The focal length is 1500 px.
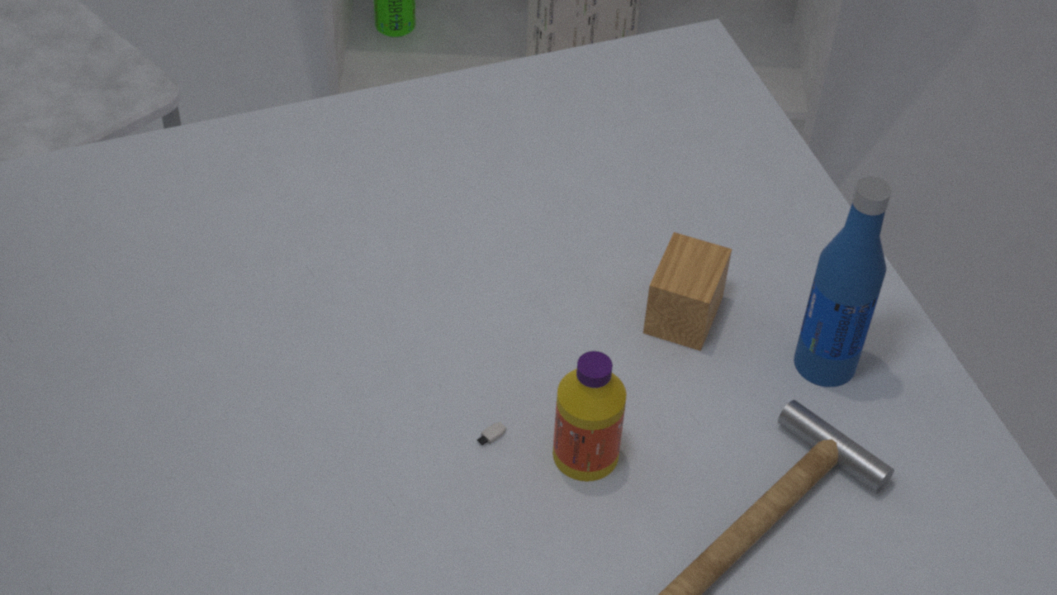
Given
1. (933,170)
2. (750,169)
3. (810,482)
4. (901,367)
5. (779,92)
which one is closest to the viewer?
(810,482)

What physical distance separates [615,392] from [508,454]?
0.135 m

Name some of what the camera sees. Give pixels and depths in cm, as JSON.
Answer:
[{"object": "bottle", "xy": [589, 419], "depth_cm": 127.2}, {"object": "hammer", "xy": [783, 495], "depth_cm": 130.5}]

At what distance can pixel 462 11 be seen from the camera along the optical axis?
2735mm

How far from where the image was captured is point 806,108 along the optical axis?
2584 mm

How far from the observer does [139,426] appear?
1362 mm

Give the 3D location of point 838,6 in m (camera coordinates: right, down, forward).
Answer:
(0.499, -0.468, 2.411)

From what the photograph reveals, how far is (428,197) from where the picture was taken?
1.577 meters

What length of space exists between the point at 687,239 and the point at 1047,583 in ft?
1.478

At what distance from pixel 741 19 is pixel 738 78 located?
1.058 meters

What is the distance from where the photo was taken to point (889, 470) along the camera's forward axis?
1.325 metres

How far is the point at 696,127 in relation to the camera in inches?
65.56

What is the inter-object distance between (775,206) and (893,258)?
1.297 m

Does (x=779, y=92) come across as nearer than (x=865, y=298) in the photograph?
No

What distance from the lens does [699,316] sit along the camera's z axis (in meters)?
1.411

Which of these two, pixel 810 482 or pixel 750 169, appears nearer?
pixel 810 482

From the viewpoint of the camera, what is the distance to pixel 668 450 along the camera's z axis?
4.476ft

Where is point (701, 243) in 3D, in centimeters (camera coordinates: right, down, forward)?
(16.7, -5.2, 144.7)
